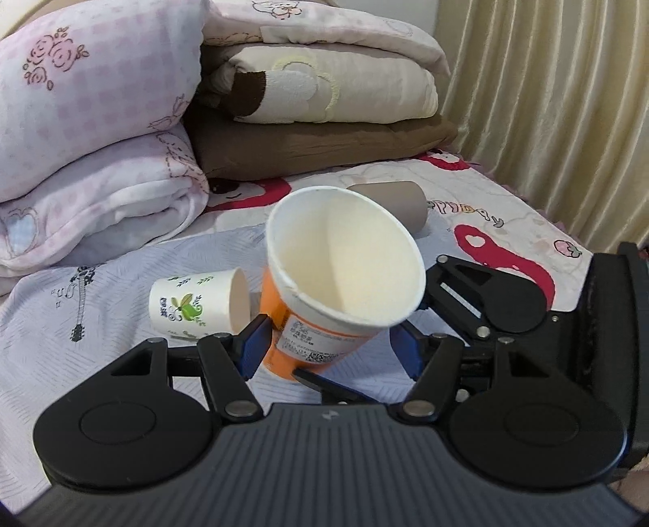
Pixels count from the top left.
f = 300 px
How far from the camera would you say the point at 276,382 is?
0.232 m
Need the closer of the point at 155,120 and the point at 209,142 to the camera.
The point at 155,120
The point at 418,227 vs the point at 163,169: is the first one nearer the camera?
No
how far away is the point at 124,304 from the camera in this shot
0.266 m
